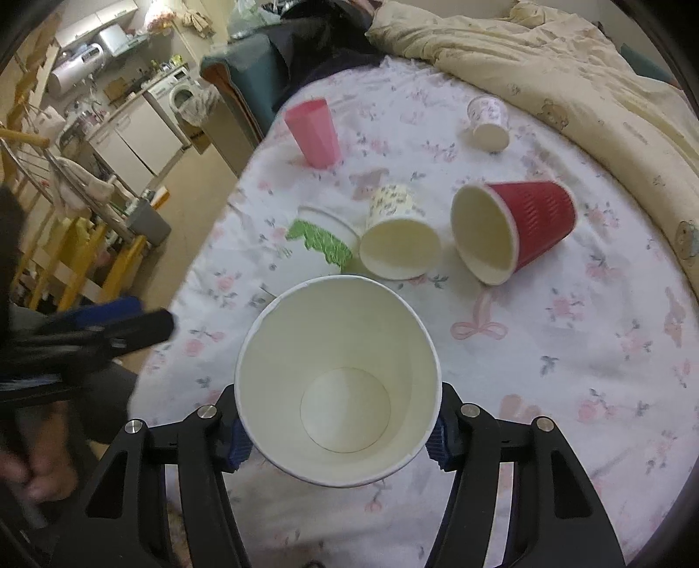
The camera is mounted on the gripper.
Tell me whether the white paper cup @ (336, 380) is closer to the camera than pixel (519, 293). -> yes
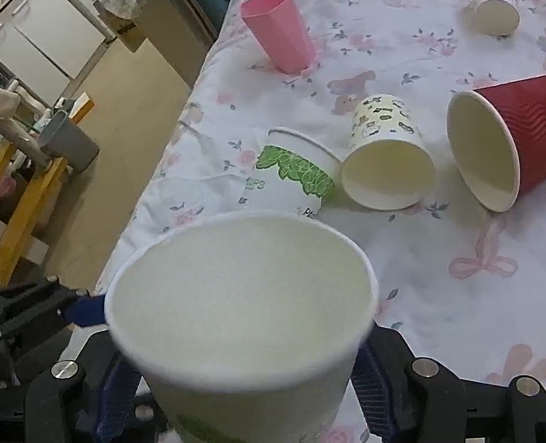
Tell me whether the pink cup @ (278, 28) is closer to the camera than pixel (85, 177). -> yes
